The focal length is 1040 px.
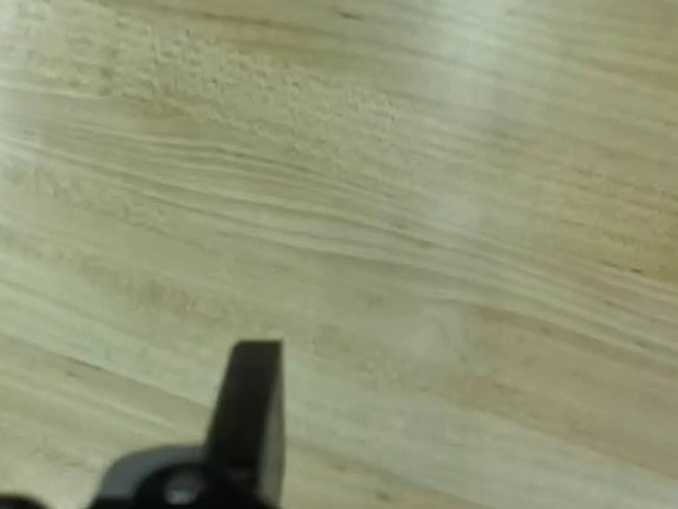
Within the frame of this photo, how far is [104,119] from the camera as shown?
317 millimetres

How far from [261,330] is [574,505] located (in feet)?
0.348

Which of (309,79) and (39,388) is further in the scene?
(39,388)

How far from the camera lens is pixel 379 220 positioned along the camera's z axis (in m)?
0.306

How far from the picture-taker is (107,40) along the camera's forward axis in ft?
1.030

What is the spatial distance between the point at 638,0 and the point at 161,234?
15.4cm

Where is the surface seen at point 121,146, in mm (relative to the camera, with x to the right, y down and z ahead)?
(-65, -33, 317)

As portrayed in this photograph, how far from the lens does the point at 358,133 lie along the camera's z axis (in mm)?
305

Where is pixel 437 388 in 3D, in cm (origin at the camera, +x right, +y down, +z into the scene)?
(2.9, 4.0, 30.7)

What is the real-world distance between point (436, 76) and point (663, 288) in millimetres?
88

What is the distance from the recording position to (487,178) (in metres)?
0.299

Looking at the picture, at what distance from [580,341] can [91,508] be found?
205 millimetres

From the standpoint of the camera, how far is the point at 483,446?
30.6 centimetres

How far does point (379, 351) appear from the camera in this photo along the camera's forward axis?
30.9cm

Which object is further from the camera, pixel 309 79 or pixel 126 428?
pixel 126 428

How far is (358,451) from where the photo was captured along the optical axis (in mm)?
313

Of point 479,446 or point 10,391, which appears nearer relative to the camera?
point 479,446

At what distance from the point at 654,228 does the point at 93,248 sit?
0.167 meters

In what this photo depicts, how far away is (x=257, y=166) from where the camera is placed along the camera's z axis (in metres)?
0.311

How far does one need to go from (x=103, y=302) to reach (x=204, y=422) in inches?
1.89

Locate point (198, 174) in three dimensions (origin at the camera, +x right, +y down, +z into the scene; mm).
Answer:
(-42, -24, 314)
